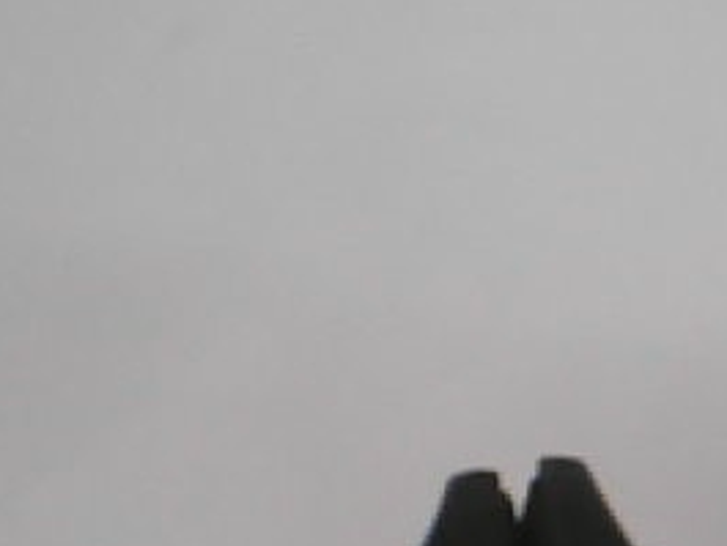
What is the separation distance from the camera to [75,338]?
0.287 m

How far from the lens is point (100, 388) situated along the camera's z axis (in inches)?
11.04

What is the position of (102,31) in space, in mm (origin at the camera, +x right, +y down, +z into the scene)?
(-58, -55, 311)

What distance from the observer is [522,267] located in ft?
0.821

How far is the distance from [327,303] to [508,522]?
164mm

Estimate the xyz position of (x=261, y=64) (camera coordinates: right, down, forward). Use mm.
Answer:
(-22, -45, 290)

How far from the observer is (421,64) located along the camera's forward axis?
27.4cm

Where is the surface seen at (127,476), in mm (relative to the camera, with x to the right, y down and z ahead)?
(-45, 39, 271)

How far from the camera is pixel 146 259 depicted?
285 mm

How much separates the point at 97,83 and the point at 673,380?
14.9 cm

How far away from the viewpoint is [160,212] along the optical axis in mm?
288

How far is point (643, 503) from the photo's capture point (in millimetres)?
225

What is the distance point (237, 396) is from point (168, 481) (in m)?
0.020

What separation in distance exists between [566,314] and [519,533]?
0.479ft

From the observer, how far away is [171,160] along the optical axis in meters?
0.291

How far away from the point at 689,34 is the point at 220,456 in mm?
121

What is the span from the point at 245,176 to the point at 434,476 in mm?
77

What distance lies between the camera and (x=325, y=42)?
0.937 ft
